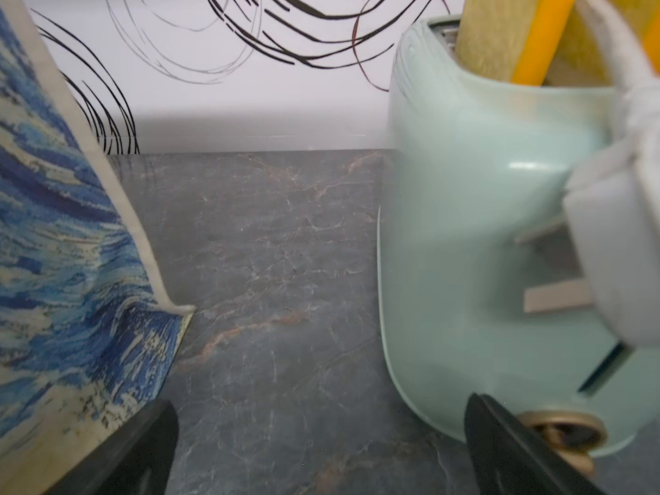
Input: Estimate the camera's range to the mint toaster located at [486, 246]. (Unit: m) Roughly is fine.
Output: 0.10 meters
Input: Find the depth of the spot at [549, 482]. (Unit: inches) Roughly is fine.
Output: 3 inches
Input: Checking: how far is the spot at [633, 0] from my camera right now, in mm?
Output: 116 millimeters
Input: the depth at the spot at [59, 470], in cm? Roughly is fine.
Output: 15 centimeters
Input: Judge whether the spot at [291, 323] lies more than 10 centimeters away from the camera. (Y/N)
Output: Y
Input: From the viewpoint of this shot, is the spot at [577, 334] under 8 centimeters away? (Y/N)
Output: N
